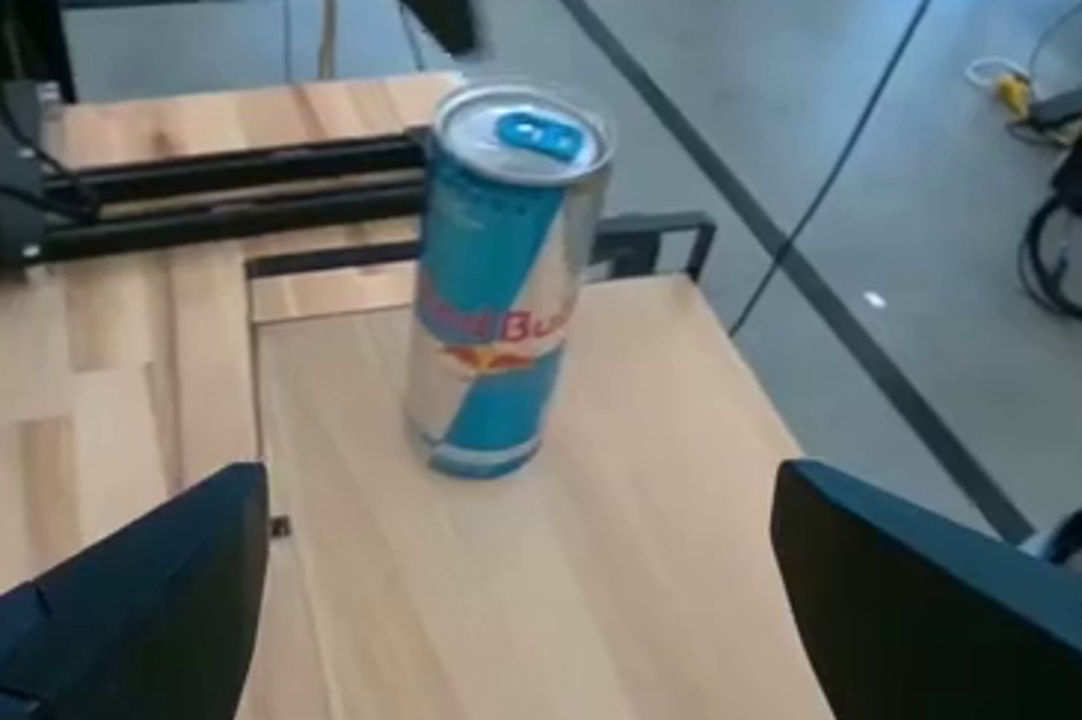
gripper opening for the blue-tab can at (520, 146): 0.048 m
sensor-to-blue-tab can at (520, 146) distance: 0.270 m
